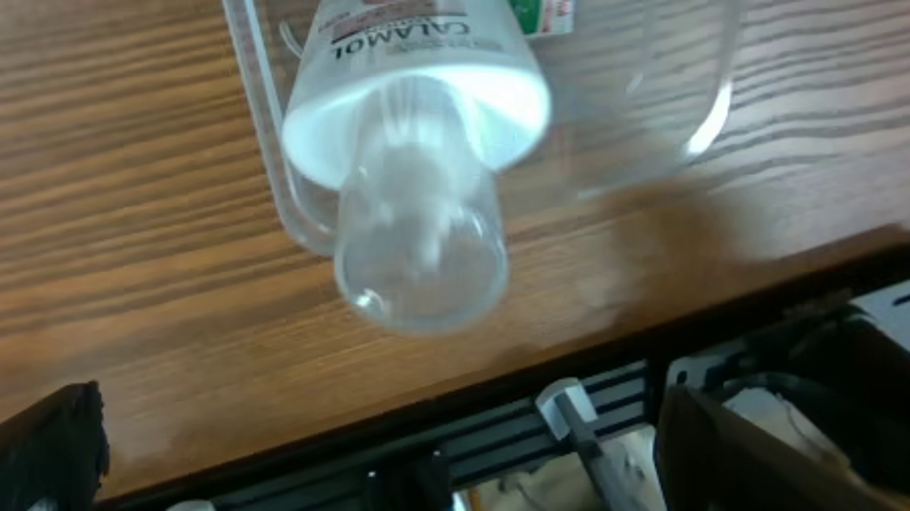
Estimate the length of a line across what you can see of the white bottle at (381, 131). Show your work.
True size ~ 5.2 cm
Endpoints: (287, 107), (509, 165)
Size in pixels = sqrt((509 - 287)**2 + (165 - 107)**2) = 229 px
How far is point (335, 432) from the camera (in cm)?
34.8
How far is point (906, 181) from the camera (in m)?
0.370
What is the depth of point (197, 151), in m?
0.260
